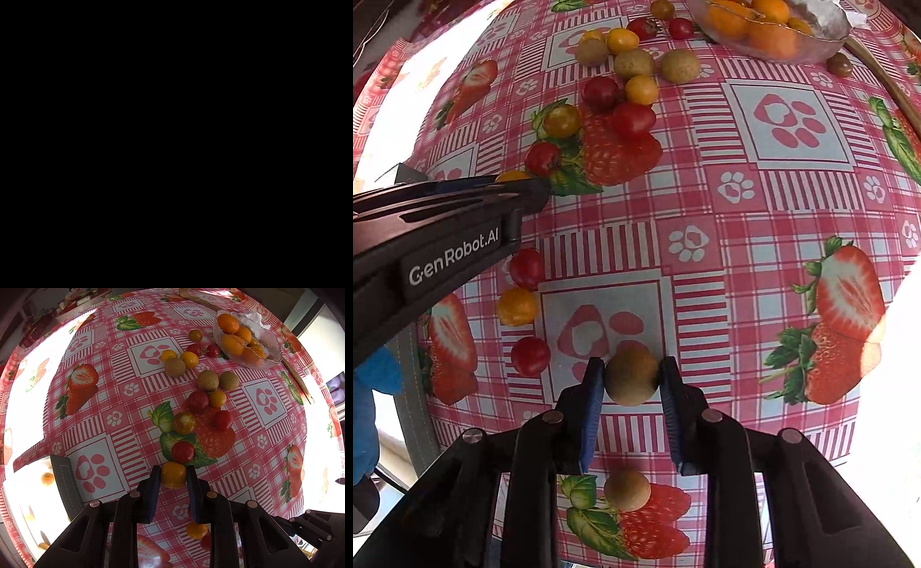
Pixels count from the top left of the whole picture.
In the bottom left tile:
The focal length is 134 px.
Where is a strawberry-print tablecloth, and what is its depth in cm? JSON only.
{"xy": [121, 409], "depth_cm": 14.2}
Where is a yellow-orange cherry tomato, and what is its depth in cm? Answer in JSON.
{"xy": [174, 474], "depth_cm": 11.2}
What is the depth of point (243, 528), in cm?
5.6
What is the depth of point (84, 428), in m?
0.134
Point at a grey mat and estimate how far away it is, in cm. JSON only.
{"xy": [66, 486], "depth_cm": 9.8}
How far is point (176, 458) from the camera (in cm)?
12.3
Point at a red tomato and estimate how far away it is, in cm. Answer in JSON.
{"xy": [182, 452], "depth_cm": 12.1}
